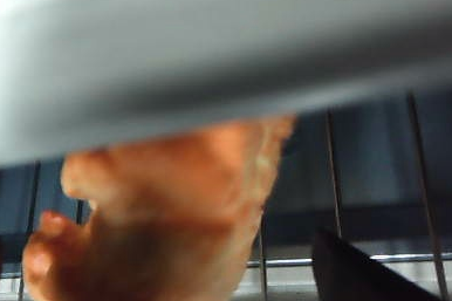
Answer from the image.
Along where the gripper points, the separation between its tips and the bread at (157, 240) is 0.6 centimeters.
